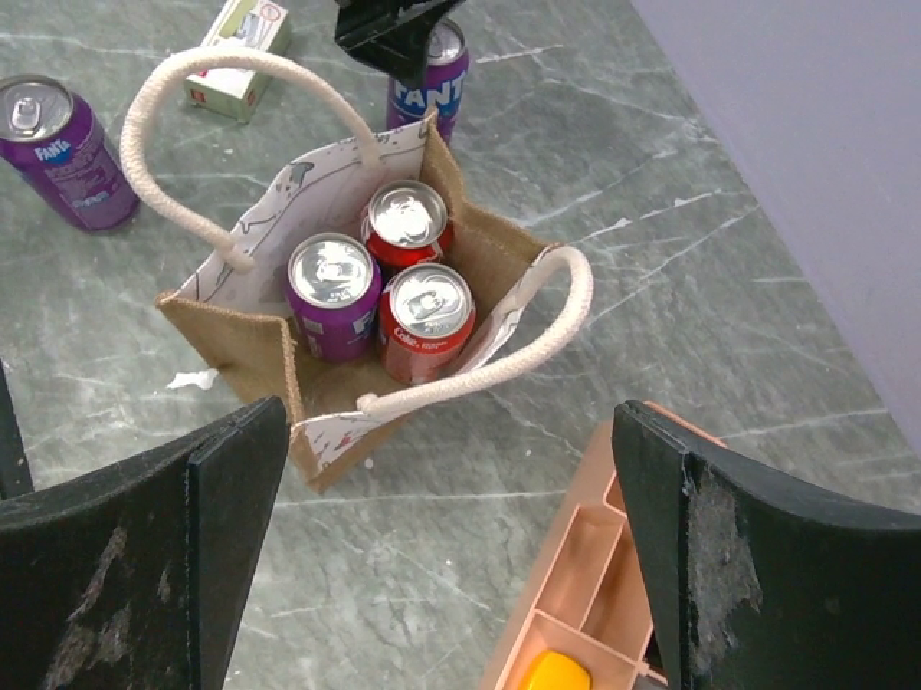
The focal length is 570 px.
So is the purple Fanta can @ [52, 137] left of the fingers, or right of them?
Left.
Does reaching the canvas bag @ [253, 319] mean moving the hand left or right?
Left.
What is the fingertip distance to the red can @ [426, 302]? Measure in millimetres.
229 millimetres.
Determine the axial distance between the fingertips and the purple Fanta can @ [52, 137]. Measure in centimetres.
25.4 centimetres.
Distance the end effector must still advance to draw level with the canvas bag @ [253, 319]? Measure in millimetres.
126 millimetres.
